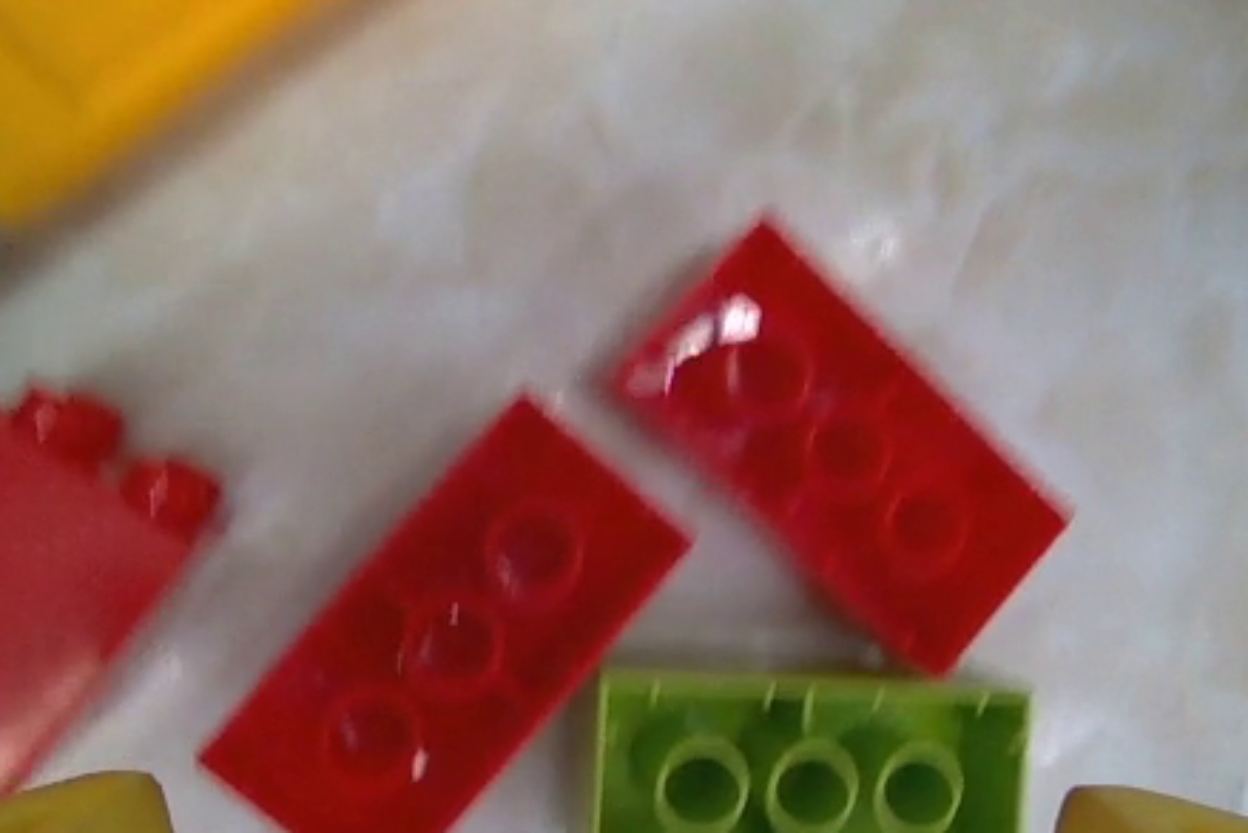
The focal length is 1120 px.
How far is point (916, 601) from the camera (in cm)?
15.9
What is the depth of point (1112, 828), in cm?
8.4
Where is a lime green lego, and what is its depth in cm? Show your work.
Location: (751, 788)
Edge pixels: (594, 786), (1023, 794)
Span in pixels = √((1023 - 594)² + (794 - 786)²) = 429 px
Actual span ≈ 6.2 cm
Distance = focal length × actual span / span in pixels = 1120 × 6.2 / 429 = 16.2 cm
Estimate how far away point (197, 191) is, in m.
0.164
